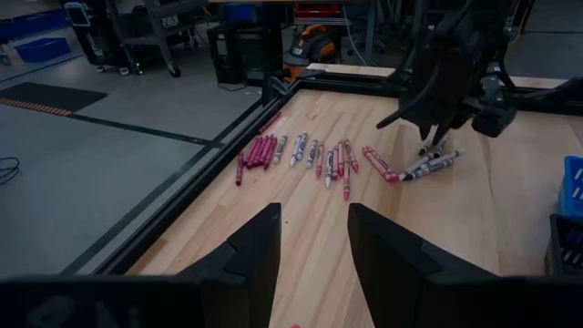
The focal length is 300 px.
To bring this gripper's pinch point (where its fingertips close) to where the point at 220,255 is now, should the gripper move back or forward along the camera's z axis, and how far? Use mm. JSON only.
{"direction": "back", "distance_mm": 44}

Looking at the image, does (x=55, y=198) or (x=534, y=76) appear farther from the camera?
(x=534, y=76)

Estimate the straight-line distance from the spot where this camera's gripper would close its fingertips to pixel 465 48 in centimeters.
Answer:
27.2

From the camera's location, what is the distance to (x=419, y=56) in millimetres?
312

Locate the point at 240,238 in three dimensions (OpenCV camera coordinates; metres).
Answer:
(-0.013, 0.018, 0.075)

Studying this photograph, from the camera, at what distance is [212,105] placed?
2.67m

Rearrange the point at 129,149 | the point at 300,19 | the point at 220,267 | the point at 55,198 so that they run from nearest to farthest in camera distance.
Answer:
the point at 220,267
the point at 55,198
the point at 129,149
the point at 300,19

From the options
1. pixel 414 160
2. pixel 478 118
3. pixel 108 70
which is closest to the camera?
pixel 478 118

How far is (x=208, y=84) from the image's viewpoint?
3096 mm

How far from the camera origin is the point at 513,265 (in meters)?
0.31

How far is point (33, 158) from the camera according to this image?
217.4cm

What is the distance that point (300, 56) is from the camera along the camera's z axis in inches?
82.70

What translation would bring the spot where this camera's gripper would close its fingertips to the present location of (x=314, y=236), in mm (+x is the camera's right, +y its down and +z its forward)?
(16, 66, 251)

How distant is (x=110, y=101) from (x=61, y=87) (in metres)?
1.01

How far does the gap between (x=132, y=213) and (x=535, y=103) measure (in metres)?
1.75

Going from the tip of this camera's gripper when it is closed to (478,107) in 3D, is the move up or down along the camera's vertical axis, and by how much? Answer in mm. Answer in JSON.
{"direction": "up", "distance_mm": 96}

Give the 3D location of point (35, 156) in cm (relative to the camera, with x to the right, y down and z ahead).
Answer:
(-193.6, -7.9, 219.4)

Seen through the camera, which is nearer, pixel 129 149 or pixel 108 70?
pixel 129 149

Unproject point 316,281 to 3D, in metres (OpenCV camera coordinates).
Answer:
(0.025, 0.122, 0.311)

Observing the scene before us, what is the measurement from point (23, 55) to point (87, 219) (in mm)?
3885

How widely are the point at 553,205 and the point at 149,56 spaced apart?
4078mm

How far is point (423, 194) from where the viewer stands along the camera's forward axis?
1.321 feet

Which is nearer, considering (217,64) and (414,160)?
(414,160)

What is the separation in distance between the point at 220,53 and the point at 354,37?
139.8cm

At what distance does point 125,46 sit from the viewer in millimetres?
3359

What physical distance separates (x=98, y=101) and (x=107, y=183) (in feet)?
5.10

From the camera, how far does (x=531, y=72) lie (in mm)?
2640
